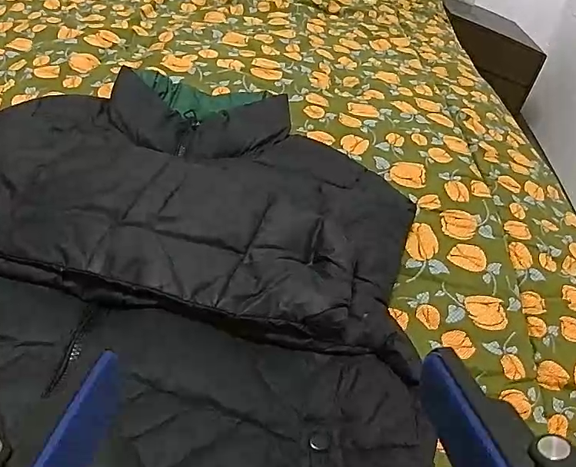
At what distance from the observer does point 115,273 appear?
13.25 inches

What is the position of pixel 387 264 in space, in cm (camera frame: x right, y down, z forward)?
(9.3, 2.9, 44.0)

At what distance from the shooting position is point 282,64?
2.489 ft

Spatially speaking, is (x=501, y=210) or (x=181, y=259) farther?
(x=501, y=210)

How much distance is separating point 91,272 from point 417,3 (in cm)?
132.7

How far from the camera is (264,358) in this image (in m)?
0.340

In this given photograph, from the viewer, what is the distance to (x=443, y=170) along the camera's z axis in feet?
2.007

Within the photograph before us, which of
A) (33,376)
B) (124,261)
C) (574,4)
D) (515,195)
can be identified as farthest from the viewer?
(574,4)

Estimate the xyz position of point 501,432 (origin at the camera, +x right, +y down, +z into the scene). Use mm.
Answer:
(42, 39, 81)

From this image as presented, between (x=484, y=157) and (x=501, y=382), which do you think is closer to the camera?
(x=501, y=382)

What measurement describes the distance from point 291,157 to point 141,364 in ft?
0.961

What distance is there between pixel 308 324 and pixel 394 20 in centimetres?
101.1

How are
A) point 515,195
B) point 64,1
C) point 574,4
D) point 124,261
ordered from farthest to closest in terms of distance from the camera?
point 574,4
point 64,1
point 515,195
point 124,261

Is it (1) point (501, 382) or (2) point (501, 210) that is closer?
(1) point (501, 382)

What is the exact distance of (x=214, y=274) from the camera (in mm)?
357

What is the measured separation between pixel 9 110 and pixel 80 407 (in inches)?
20.31

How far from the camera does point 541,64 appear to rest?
150.8 centimetres

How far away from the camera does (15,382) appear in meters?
0.263

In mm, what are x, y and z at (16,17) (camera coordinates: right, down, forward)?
(-506, -406, 718)

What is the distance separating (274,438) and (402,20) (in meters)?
1.142

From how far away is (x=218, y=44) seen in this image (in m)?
0.772

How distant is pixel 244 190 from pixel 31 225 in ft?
0.646

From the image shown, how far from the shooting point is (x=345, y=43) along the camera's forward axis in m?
0.918
